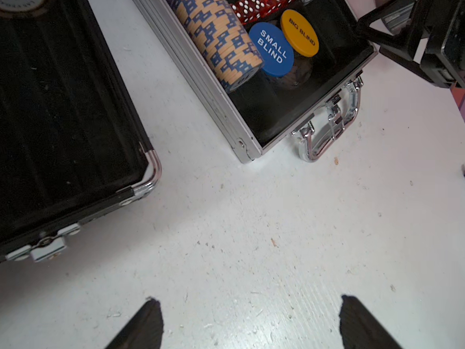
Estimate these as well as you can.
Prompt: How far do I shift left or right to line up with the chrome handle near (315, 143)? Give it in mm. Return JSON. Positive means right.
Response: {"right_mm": 63}

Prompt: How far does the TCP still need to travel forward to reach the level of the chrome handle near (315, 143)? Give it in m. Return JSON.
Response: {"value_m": 0.164}

